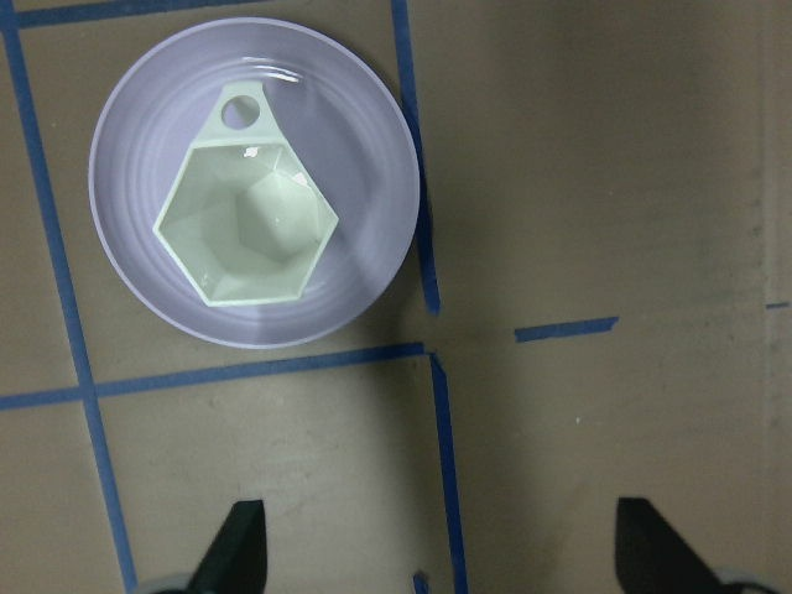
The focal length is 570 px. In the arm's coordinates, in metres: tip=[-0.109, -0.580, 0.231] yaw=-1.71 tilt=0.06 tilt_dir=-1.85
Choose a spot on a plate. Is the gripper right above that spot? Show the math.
Plate: pixel (339, 118)
Spot straight below the gripper: (398, 340)
Error right in the image ≈ -0.036 m
Error up in the image ≈ 0.146 m
Image right, in the arm's axes = (cos(yaw), sin(yaw)) = (cos(-1.71), sin(-1.71)) = (-0.139, -0.990)
Image up, in the arm's axes = (-sin(yaw), cos(yaw)) = (0.990, -0.139)
Move = error right × image right + error up × image up = -0.036 × (-0.139, -0.990) + 0.146 × (0.990, -0.139) = (0.150, 0.015) m
Target = tip + move = (-0.109, -0.580) + (0.150, 0.015) = (0.041, -0.565) m
Length of the move = √(0.150² + 0.015²) = 0.151 m
Lined up (within 0.02 m)? 0.151 ≥ 0.02, so no
